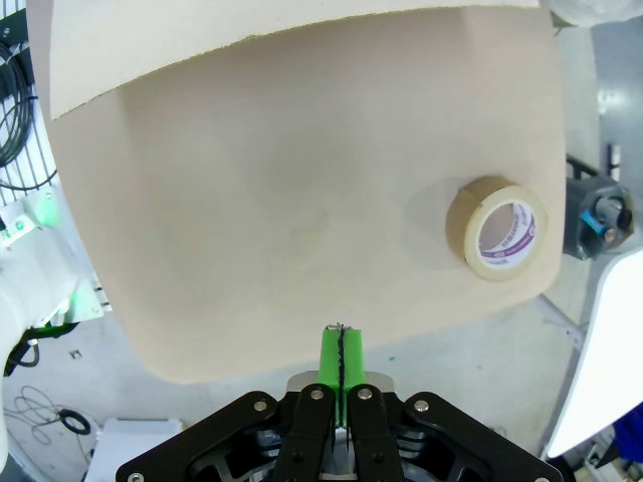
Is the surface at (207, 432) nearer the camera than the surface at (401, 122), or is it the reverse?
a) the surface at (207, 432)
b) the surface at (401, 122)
a)
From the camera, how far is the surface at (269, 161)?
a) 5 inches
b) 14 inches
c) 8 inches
b)
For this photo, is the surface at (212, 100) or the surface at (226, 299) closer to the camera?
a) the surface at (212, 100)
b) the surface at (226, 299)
a)
